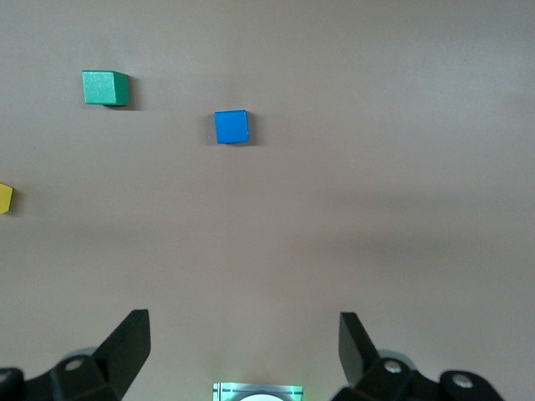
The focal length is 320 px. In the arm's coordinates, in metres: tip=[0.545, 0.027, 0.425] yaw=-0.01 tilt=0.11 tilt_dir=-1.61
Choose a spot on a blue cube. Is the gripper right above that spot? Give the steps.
Blue cube: pixel (231, 127)
Where the gripper would land: (261, 180)
Gap right in the picture ≈ -0.045 m
Gap up in the picture ≈ 0.095 m
Picture right, in the arm's axes = (cos(yaw), sin(yaw)) = (cos(-0.01), sin(-0.01)) = (1.000, -0.010)
Picture up, in the arm's axes = (-sin(yaw), cos(yaw)) = (0.010, 1.000)
Move = gap right × picture right + gap up × picture up = -0.045 × (1.000, -0.010) + 0.095 × (0.010, 1.000) = (-0.044, 0.095) m
Target = tip + move = (0.545, 0.027) + (-0.044, 0.095) = (0.501, 0.122) m
Distance to move = √((-0.044)² + 0.095²) = 0.105 m
Lined up (within 0.02 m)? 0.105 ≥ 0.02, so no
